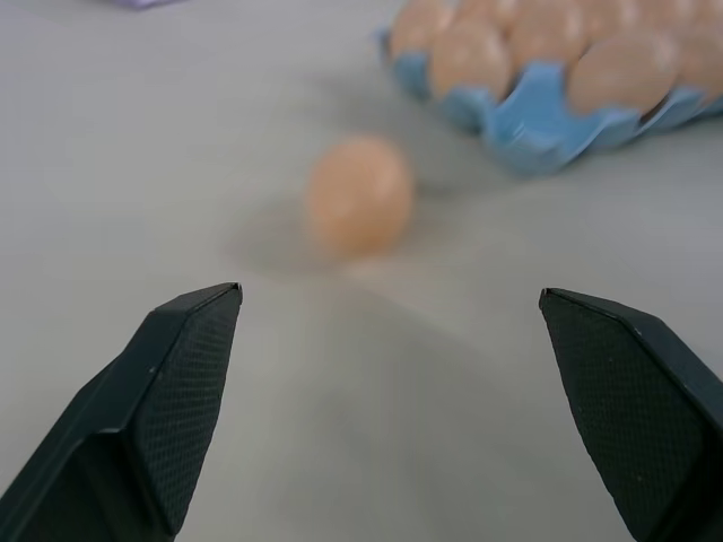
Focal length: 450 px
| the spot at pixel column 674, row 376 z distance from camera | 62 millimetres |
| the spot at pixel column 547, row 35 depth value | 218 millimetres |
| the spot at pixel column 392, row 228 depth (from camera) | 158 millimetres |
